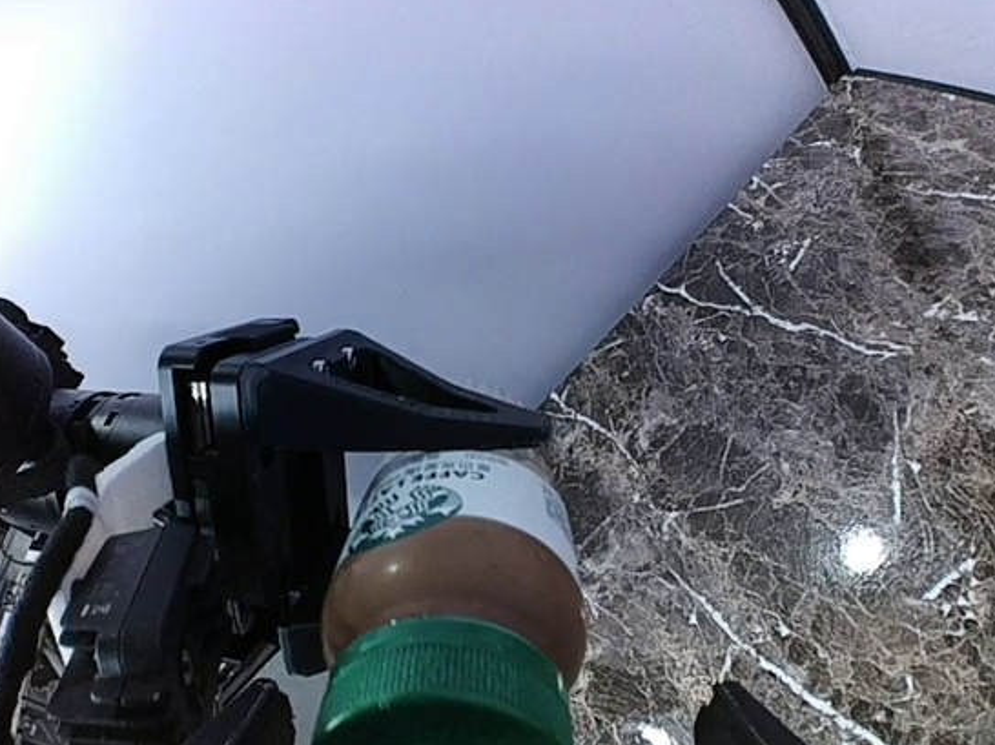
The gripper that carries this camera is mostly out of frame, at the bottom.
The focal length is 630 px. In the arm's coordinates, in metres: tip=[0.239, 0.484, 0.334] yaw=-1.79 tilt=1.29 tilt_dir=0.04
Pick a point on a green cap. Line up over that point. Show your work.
Green cap: at (445, 724)
Spot straight below the gripper: (497, 718)
Gap right in the picture ≈ 0.003 m
Gap up in the picture ≈ -0.004 m
Picture right, in the arm's axes = (cos(yaw), sin(yaw)) = (cos(-1.79), sin(-1.79)) = (-0.217, -0.976)
Picture up, in the arm's axes = (-sin(yaw), cos(yaw)) = (0.976, -0.217)
Move = gap right · picture right + gap up · picture up = 0.003 · (-0.217, -0.976) + (-0.004) · (0.976, -0.217) = (-0.005, -0.002) m
New position = tip + move = (0.239, 0.484) + (-0.005, -0.002) = (0.234, 0.482) m
Distance to move = √((-0.005)² + (-0.002)²) = 0.005 m
Lined up already (within 0.02 m)? 0.005 < 0.02, so yes
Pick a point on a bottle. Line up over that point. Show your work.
Bottle: at (452, 623)
Spot straight below the gripper: (497, 718)
Gap right in the picture ≈ 0.000 m
Gap up in the picture ≈ 0.013 m
Picture right, in the arm's axes = (cos(yaw), sin(yaw)) = (cos(-1.79), sin(-1.79)) = (-0.217, -0.976)
Picture up, in the arm's axes = (-sin(yaw), cos(yaw)) = (0.976, -0.217)
Move = gap right · picture right + gap up · picture up = 0.000 · (-0.217, -0.976) + 0.013 · (0.976, -0.217) = (0.013, -0.003) m
New position = tip + move = (0.239, 0.484) + (0.013, -0.003) = (0.252, 0.481) m
Distance to move = √(0.013² + (-0.003)²) = 0.013 m
Lined up already (within 0.02 m)? 0.013 < 0.02, so yes
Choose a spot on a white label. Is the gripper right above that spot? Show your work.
White label: at (421, 490)
Spot straight below the gripper: (497, 718)
Gap right in the picture ≈ -0.018 m
Gap up in the picture ≈ 0.052 m
Picture right, in the arm's axes = (cos(yaw), sin(yaw)) = (cos(-1.79), sin(-1.79)) = (-0.217, -0.976)
Picture up, in the arm's axes = (-sin(yaw), cos(yaw)) = (0.976, -0.217)
Move = gap right · picture right + gap up · picture up = -0.018 · (-0.217, -0.976) + 0.052 · (0.976, -0.217) = (0.055, 0.006) m
New position = tip + move = (0.239, 0.484) + (0.055, 0.006) = (0.294, 0.490) m
Distance to move = √(0.055² + 0.006²) = 0.055 m
Lined up (within 0.02 m)? 0.055 ≥ 0.02, so no
